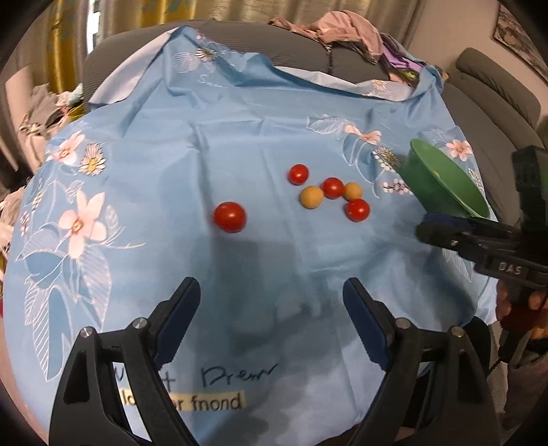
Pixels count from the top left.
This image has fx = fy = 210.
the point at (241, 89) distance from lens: 18 inches
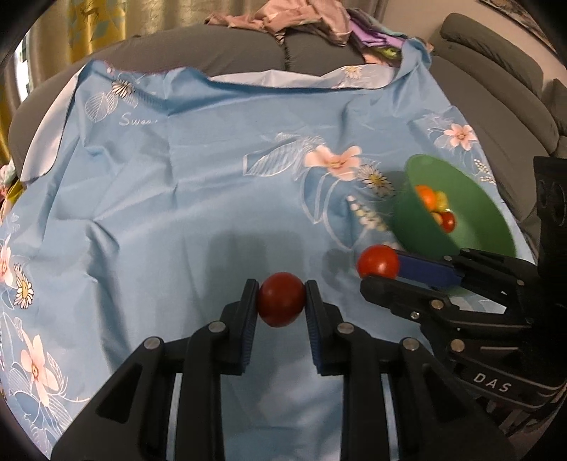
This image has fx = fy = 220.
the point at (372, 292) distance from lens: 4 inches
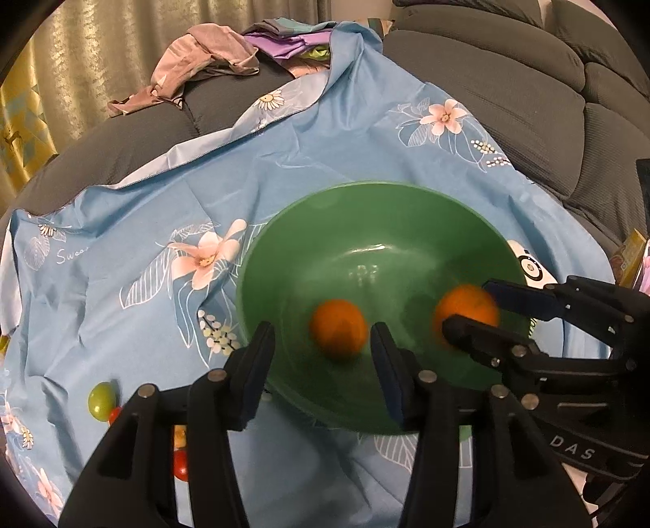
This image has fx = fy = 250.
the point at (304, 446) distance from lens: 5 inches
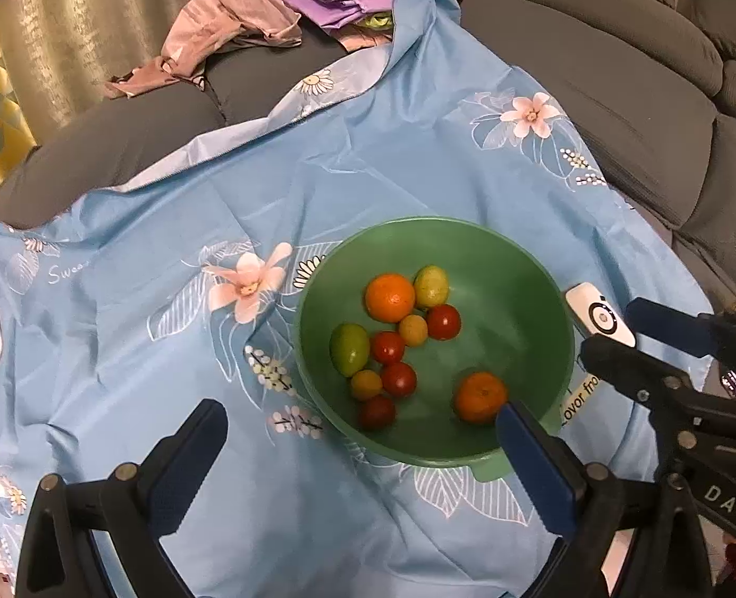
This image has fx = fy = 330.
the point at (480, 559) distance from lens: 7 inches
